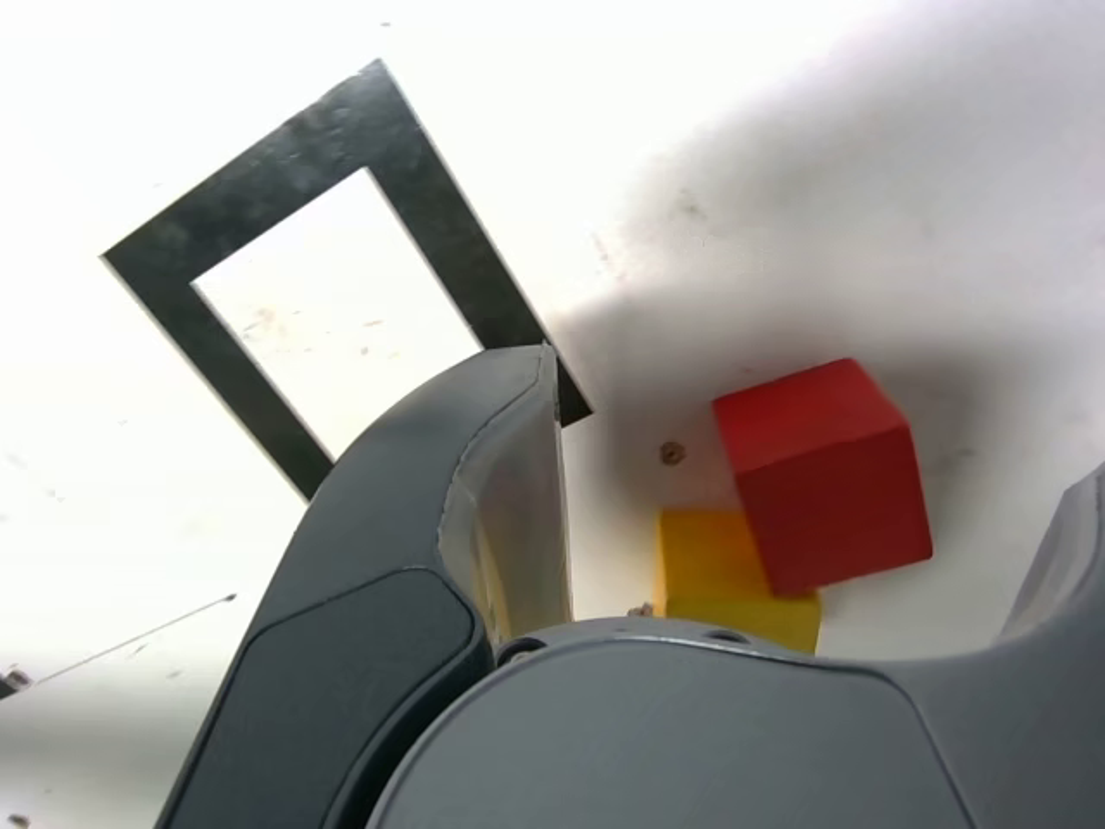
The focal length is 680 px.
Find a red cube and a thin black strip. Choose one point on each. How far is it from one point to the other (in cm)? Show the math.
Red cube: pixel (819, 448), depth ≈ 15.4 cm
Thin black strip: pixel (363, 125), depth ≈ 16.5 cm
Offset in the image plane ≈ 13.3 cm
Depth offset = 16.5 - 15.4 = 1.1 cm
Straight-line distance = √(offset in the image plane² + depth offset²) = √(13.3² + 1.1²) = 13.3 cm
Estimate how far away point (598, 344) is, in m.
0.187
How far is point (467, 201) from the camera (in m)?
0.172
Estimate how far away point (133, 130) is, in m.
0.170
